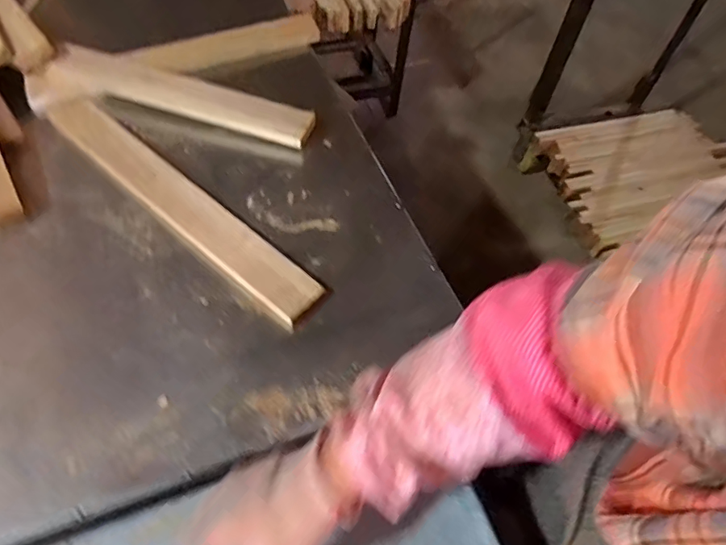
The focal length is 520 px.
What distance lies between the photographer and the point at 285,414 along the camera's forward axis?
55.6 cm

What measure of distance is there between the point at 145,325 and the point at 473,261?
1.422 meters

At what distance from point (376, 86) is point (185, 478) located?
5.483 ft

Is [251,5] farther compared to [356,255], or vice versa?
[251,5]

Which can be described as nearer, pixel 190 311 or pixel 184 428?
pixel 184 428

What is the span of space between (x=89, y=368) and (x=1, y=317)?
140 millimetres

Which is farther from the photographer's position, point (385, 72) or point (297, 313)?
point (385, 72)

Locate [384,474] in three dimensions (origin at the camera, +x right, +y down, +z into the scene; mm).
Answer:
(15, 138, 352)

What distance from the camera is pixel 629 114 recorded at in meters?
1.542

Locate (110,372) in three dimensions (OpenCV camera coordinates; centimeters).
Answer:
(-28.1, 11.2, 57.5)

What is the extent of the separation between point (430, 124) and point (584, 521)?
5.512 ft

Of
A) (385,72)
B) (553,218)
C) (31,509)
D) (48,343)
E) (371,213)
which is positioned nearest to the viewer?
(31,509)

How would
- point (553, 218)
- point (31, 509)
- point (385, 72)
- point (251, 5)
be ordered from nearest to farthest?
point (31, 509) < point (251, 5) < point (553, 218) < point (385, 72)

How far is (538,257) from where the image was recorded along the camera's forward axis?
1734mm

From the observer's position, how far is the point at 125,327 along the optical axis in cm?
60.7

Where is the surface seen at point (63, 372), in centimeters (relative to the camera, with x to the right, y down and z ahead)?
(-33.4, 11.1, 57.6)

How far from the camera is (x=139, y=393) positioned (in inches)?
22.16

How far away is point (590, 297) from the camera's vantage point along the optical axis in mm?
278

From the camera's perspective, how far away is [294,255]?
2.219 ft

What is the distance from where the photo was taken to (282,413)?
55.6cm

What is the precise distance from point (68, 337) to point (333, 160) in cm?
42.8

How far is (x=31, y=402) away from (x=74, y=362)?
5.7cm

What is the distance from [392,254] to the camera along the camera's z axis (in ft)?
2.271
